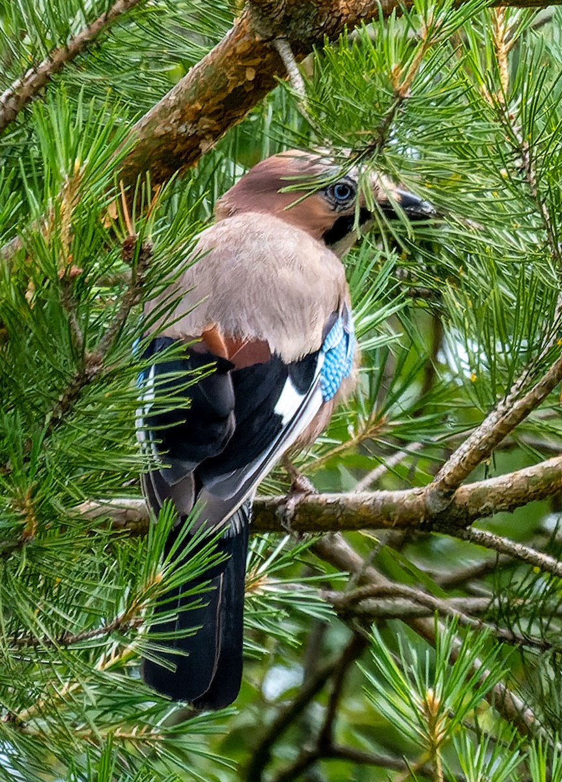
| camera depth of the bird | 84.8 cm. |
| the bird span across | 9.9 cm. |
